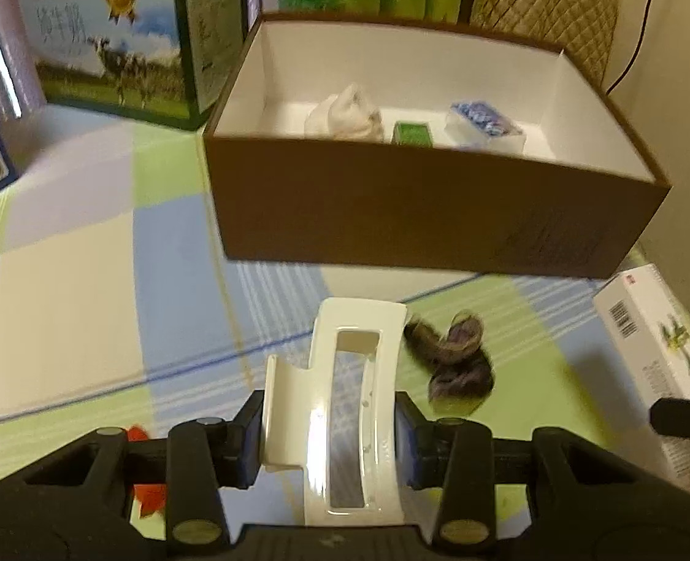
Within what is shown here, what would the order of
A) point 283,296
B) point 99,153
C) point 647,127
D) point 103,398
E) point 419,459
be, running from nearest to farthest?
point 419,459 < point 103,398 < point 283,296 < point 99,153 < point 647,127

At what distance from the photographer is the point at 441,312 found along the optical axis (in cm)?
37.5

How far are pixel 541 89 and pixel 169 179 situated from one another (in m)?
0.458

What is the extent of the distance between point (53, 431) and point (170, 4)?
0.402 meters

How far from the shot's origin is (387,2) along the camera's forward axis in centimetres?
49.7

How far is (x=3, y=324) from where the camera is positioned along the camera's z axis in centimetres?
33.0

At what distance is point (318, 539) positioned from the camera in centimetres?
6.0

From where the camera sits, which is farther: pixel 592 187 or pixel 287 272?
pixel 287 272

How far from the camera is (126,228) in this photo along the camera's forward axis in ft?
1.338

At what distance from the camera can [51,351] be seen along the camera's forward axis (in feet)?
1.054

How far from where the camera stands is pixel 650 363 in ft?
0.842

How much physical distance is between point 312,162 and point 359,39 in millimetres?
264

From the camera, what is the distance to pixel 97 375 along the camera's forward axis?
0.314m

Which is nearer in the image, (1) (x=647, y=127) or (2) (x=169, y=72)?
(2) (x=169, y=72)

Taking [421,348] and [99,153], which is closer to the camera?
[421,348]

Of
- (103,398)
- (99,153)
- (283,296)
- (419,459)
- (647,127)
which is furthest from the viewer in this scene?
(647,127)

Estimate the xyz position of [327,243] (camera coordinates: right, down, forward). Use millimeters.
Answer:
(-14, -30, 373)

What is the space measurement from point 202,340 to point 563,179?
29.9 centimetres

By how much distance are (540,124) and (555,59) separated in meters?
0.101

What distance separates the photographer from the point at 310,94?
0.536 m

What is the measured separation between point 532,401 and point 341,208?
0.208 meters

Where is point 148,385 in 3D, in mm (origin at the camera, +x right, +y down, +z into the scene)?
(-146, 77, 315)

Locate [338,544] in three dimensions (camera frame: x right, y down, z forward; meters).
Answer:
(-0.001, 0.038, 0.059)
